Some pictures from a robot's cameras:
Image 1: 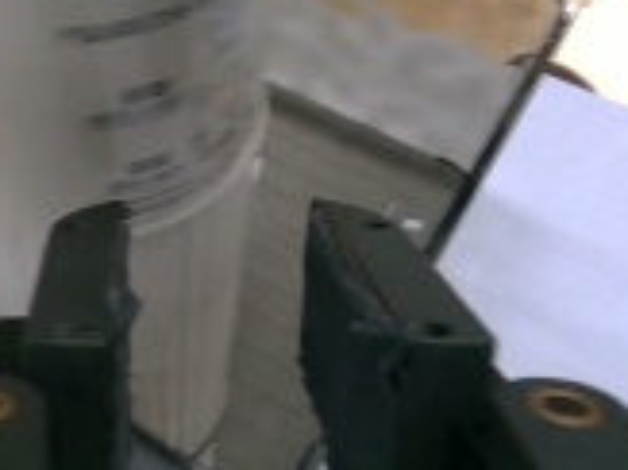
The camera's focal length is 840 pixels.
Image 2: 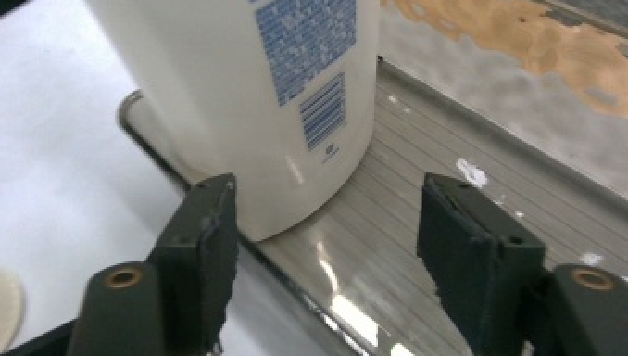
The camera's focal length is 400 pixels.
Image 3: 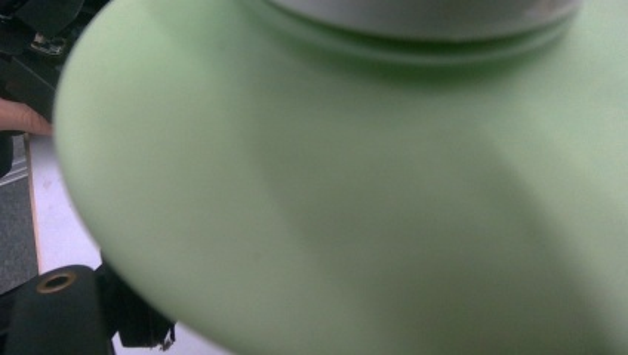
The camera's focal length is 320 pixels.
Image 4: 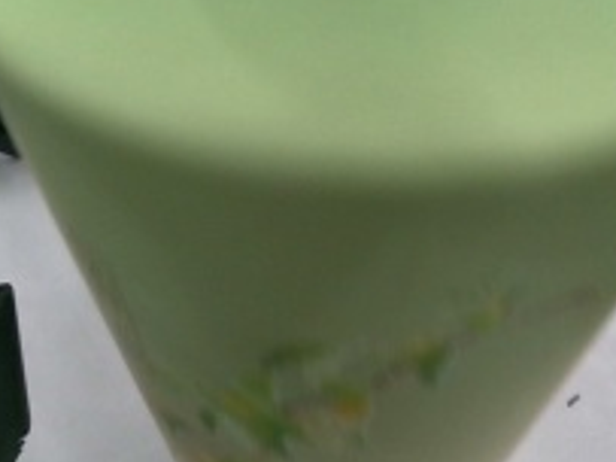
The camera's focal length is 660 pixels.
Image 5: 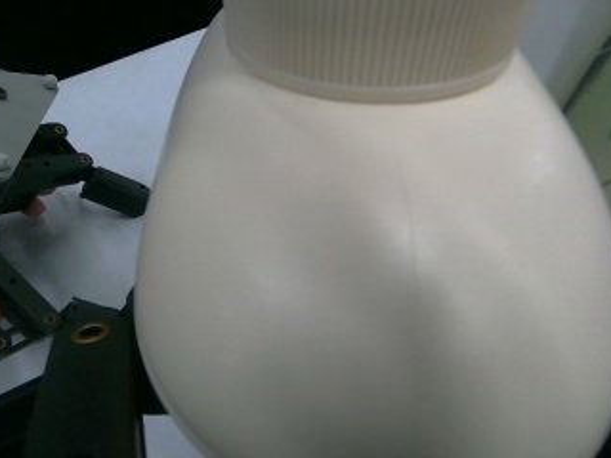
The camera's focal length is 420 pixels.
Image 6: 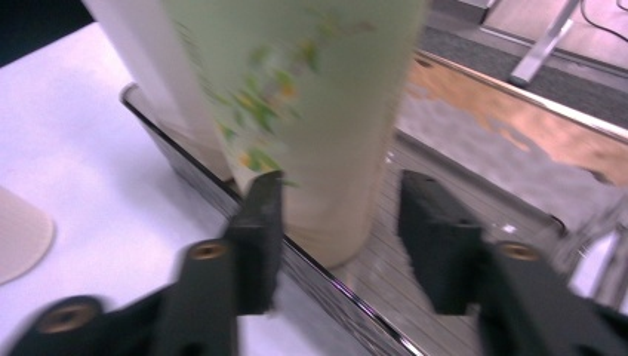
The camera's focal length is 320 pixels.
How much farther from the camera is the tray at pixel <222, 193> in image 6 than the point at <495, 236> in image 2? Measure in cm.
9 centimetres
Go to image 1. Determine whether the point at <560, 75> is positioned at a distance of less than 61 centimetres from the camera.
yep
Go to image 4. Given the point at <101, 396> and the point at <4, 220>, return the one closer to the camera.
the point at <101, 396>
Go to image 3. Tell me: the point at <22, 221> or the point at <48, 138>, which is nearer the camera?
the point at <48, 138>
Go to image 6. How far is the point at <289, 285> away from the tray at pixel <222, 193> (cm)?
approximately 8 centimetres
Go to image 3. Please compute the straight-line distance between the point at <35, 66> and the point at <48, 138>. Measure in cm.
approximately 9 centimetres
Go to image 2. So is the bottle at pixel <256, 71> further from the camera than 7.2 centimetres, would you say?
yep
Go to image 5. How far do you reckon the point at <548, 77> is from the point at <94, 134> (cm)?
approximately 30 centimetres
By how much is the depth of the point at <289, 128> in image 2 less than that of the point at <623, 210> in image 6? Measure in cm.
2 centimetres
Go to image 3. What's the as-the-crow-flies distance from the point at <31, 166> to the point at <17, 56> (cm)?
approximately 10 centimetres
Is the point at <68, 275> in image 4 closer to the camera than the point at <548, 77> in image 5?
nope
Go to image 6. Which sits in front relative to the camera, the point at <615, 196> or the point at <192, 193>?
the point at <615, 196>
